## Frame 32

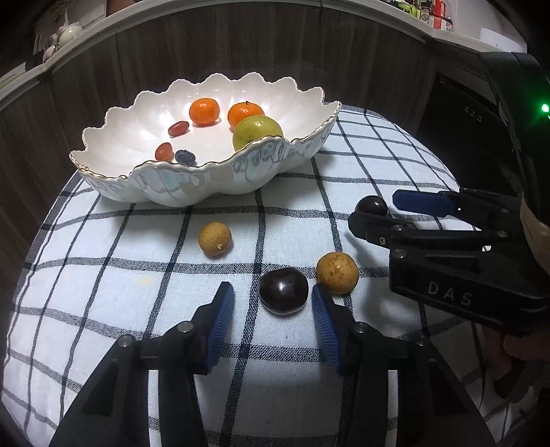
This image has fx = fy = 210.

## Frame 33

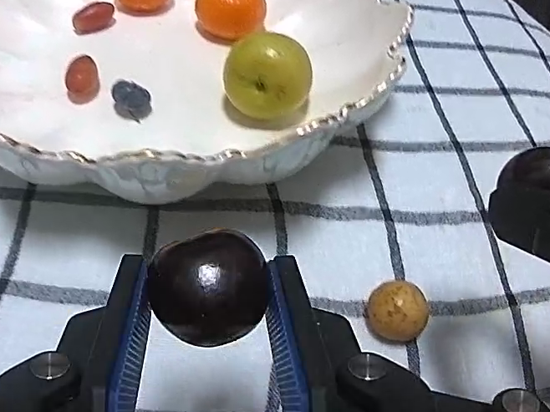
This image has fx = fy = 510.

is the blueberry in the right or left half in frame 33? Left
